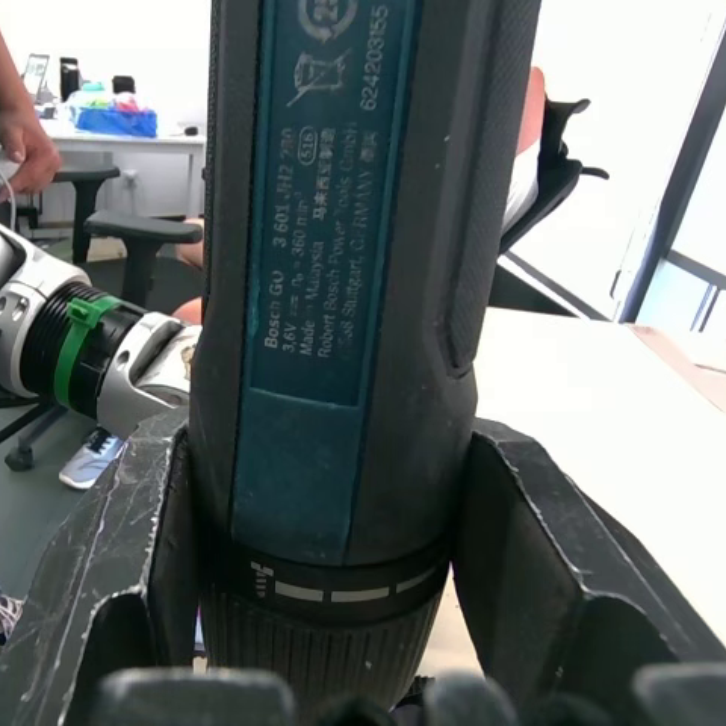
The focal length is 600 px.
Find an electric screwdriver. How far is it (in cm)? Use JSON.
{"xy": [365, 117], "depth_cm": 5.8}
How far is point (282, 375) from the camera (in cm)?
6.6
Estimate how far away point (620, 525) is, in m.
0.064
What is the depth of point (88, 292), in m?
0.269
